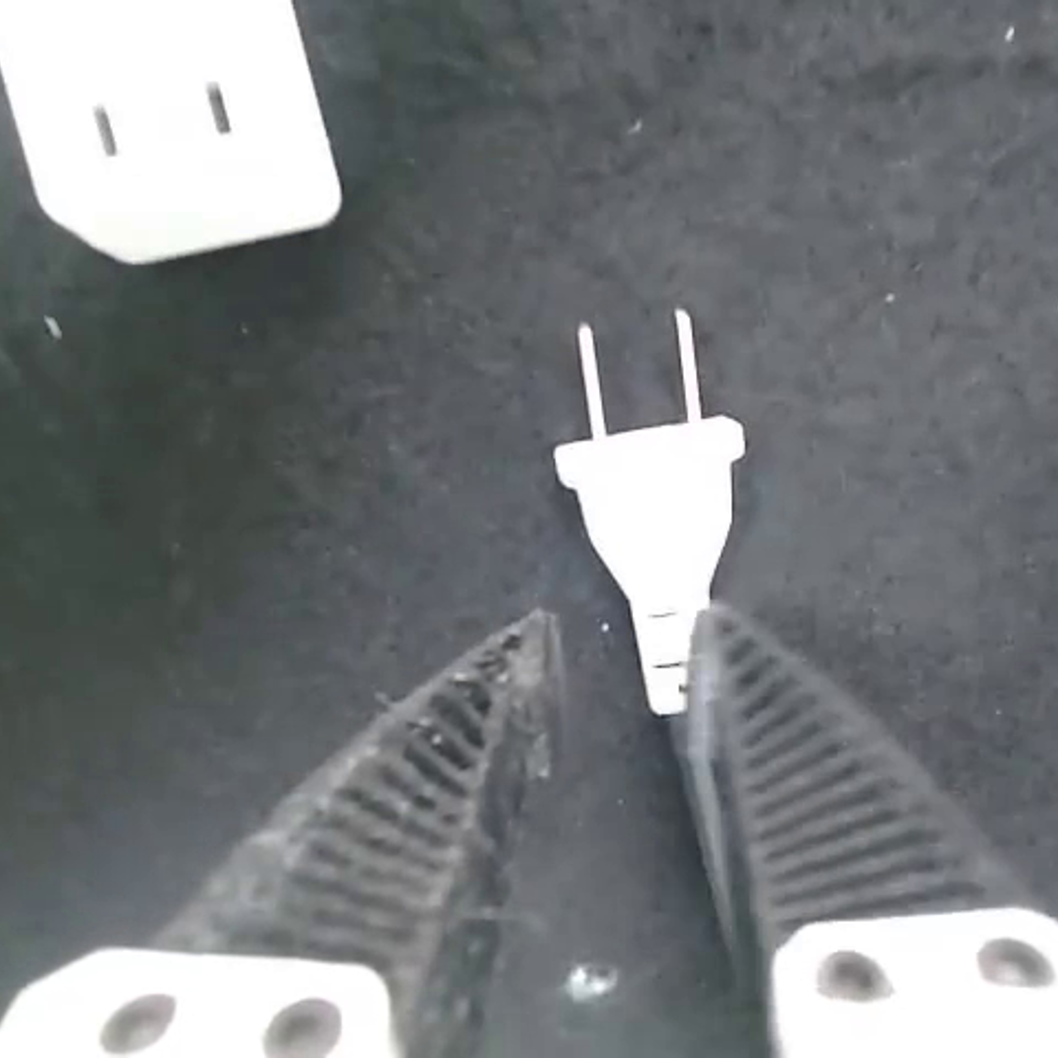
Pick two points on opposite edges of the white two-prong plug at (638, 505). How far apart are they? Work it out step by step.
Real size ≈ 2.1 cm
Endpoints: (577, 494), (730, 524)
Size in pixels = √((730 - 577)² + (524 - 494)²) = 156 px
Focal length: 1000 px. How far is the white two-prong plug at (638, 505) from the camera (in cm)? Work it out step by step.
Depth = focal length × real size / size in pixels = 1000 × 2.1 / 156 = 13.5 cm
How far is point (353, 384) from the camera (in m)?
0.132
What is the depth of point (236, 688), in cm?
13.4
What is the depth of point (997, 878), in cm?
8.5
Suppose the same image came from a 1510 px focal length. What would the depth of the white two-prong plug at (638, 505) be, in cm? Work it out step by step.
Depth = focal length × real size / size in pixels = 1510 × 2.1 / 156 = 20.3 cm
